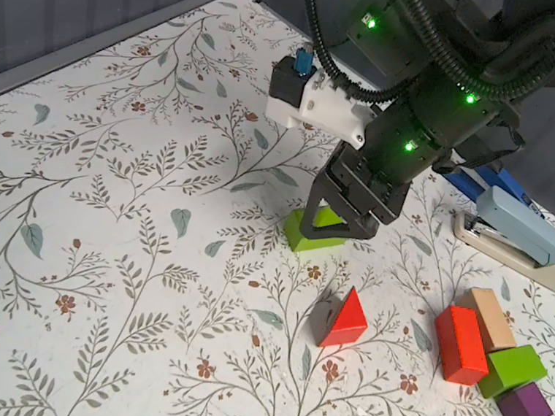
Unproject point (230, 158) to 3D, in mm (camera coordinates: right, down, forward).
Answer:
(-48, -52, 530)

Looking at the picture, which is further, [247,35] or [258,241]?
[247,35]

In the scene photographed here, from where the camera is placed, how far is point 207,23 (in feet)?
2.185

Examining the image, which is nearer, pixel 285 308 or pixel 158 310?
pixel 158 310

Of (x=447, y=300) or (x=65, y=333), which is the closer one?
(x=65, y=333)

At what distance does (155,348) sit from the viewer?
1.259 ft

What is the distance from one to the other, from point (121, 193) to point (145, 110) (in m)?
0.111

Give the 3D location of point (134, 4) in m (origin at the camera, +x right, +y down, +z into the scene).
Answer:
(-0.181, -0.246, 0.632)

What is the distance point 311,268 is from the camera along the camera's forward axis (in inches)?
18.73

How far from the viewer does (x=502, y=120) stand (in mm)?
339

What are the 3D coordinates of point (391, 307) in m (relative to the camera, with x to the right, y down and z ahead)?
(0.113, 0.091, 0.481)

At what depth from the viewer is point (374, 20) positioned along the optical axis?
1.041 ft

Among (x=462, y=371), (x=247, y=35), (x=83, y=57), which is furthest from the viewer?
(x=247, y=35)

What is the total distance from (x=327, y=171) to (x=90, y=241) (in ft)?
0.663

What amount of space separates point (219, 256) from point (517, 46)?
29.0cm

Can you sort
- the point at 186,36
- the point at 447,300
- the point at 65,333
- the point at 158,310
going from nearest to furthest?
the point at 65,333, the point at 158,310, the point at 447,300, the point at 186,36

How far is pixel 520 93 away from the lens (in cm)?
30.5

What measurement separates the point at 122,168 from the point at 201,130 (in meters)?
0.101

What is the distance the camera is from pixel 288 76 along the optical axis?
1.300 feet

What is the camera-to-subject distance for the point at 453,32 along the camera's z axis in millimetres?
310

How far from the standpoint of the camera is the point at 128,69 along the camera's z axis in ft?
1.827

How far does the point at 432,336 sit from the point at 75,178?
1.183 feet

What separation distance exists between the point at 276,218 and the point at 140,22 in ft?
1.022
